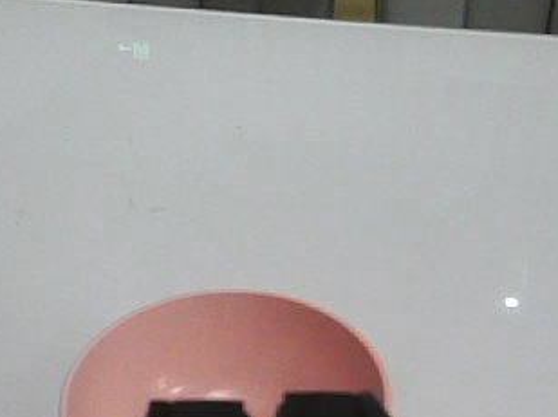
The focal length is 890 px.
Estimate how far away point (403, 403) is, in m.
0.438
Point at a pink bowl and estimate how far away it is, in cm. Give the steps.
Location: (233, 345)
Edge pixels: (62, 414), (362, 339)
Span in pixels = sqrt((362 - 62)**2 + (414 - 339)**2) = 309 px
Real span ~ 13.2 cm
Distance = focal length * real span / span in pixels = 890 * 13.2 / 309 = 38.0 cm
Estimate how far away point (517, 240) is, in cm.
56.0
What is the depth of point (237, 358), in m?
0.422
